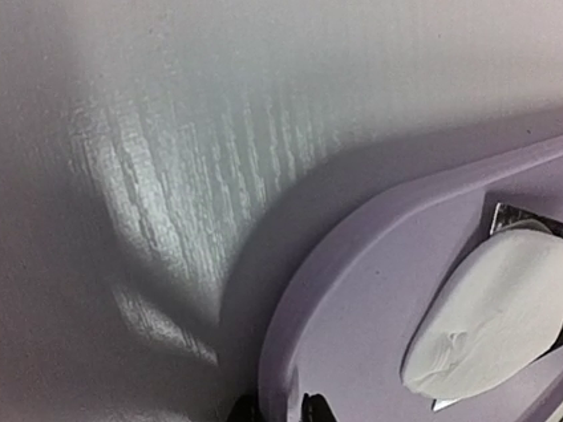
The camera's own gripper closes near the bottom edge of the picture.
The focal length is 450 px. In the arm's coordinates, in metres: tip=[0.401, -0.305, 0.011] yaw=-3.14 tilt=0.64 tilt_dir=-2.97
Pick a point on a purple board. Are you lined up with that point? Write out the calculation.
Purple board: pixel (353, 307)
Going straight down, the gripper lands at: (277, 397)
Error right in the image: about 0.019 m
Error up in the image: about 0.021 m
Image right, in the arm's axes = (cos(yaw), sin(yaw)) = (cos(-3.14), sin(-3.14)) = (-1.000, -0.002)
Image up, in the arm's axes = (-sin(yaw), cos(yaw)) = (0.002, -1.000)
Move = error right * image right + error up * image up = 0.019 * (-1.000, -0.002) + 0.021 * (0.002, -1.000) = (-0.019, -0.021) m
New position = tip + move = (0.401, -0.305) + (-0.019, -0.021) = (0.382, -0.326) m
Distance to move = sqrt((-0.019)^2 + (-0.021)^2) = 0.028 m
Lined up (within 0.02 m)? 0.028 >= 0.02, so no
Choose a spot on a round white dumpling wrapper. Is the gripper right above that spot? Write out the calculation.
Round white dumpling wrapper: pixel (498, 313)
Going straight down, the gripper lands at: (277, 397)
Error right in the image: about 0.072 m
Error up in the image: about 0.000 m
Image right, in the arm's axes = (cos(yaw), sin(yaw)) = (cos(-3.14), sin(-3.14)) = (-1.000, -0.002)
Image up, in the arm's axes = (-sin(yaw), cos(yaw)) = (0.002, -1.000)
Move = error right * image right + error up * image up = 0.072 * (-1.000, -0.002) + 0.000 * (0.002, -1.000) = (-0.072, 0.000) m
New position = tip + move = (0.401, -0.305) + (-0.072, 0.000) = (0.329, -0.305) m
Distance to move = sqrt((-0.072)^2 + 0.000^2) = 0.072 m
Lined up (within 0.02 m)? 0.072 >= 0.02, so no
